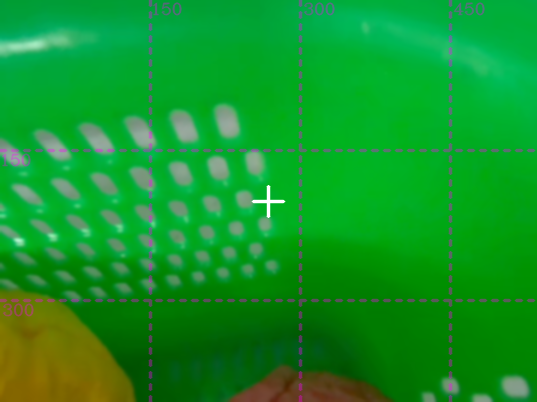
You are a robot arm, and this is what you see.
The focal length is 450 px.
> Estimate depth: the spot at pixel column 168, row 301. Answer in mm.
around 138 millimetres
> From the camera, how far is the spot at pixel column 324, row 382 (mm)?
around 92 millimetres
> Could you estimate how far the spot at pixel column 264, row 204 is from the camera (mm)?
around 100 millimetres
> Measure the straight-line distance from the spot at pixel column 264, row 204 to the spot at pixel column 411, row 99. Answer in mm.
around 42 millimetres
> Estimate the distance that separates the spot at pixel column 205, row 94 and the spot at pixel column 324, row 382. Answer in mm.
around 60 millimetres
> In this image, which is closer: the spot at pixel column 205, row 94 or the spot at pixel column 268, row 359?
the spot at pixel column 205, row 94
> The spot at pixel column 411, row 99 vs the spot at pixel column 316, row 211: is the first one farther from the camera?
no
